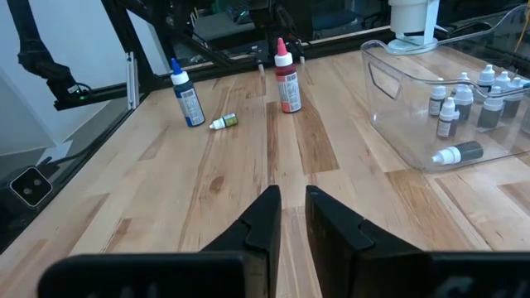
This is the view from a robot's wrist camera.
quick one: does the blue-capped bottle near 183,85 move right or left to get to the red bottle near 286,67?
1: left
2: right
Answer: 2
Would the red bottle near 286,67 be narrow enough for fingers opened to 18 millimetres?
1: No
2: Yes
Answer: 1
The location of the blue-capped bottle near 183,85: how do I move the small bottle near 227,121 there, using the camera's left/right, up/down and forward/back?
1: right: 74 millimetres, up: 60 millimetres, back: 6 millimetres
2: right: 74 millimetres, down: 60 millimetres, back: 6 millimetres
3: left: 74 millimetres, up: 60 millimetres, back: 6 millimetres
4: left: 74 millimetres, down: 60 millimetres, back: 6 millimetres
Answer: 3
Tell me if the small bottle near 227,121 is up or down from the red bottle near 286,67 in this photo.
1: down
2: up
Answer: 1
